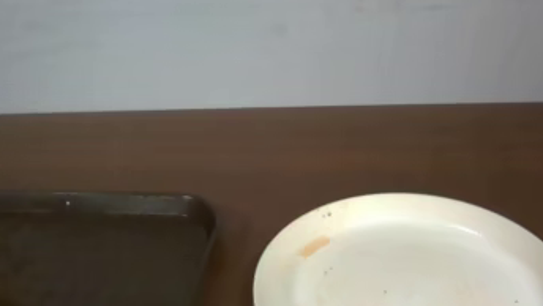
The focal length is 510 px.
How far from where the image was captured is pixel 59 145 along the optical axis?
1.940ft

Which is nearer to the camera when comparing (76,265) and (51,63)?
(76,265)

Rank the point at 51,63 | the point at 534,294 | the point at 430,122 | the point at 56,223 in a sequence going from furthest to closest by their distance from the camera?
the point at 51,63
the point at 430,122
the point at 56,223
the point at 534,294

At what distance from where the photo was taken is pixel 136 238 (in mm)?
419

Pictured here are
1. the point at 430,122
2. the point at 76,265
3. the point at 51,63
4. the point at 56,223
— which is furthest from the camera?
the point at 51,63

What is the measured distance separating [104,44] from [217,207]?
0.982ft

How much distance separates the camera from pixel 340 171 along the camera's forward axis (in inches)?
19.39

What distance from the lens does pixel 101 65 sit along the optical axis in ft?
2.108

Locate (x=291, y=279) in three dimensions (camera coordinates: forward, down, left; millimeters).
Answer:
(346, 86, -13)

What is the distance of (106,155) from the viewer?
0.560m

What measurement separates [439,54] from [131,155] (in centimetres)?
36.0

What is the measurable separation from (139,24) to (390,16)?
0.292m

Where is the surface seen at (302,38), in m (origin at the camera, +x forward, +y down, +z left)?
(0.593, -0.132, -0.035)

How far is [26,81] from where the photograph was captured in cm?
66.9

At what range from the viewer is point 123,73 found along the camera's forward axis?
64.5 cm

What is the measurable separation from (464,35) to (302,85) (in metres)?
0.188

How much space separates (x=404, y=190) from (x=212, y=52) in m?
0.290

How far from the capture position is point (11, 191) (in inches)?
18.77

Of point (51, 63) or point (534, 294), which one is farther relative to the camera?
point (51, 63)

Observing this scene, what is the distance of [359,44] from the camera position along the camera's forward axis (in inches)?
23.16

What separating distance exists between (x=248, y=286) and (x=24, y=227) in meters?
0.221

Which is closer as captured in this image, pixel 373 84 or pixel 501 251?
pixel 501 251

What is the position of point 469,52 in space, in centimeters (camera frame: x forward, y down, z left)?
(57.7, -11.1, -21.9)
